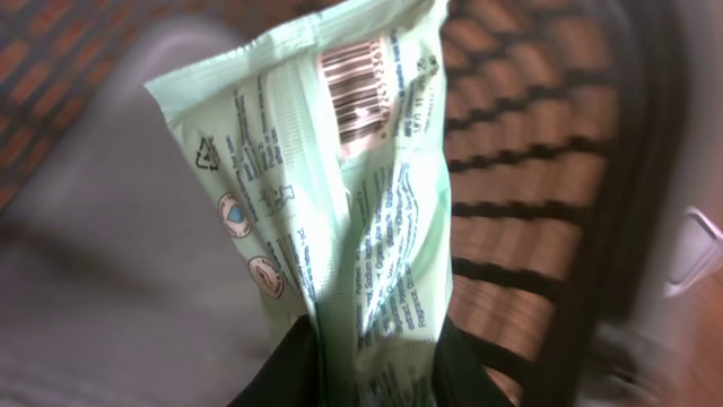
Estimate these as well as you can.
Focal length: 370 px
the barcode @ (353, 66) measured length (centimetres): 2.0
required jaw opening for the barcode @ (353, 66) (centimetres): 1.2
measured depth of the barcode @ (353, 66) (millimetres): 81
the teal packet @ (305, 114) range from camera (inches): 3.1
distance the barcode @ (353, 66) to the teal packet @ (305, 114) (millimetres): 15
